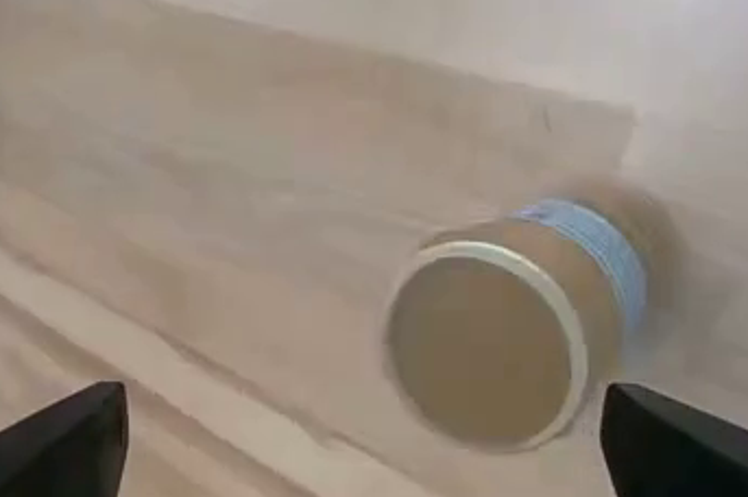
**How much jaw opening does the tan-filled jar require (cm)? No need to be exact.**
6 cm wide.

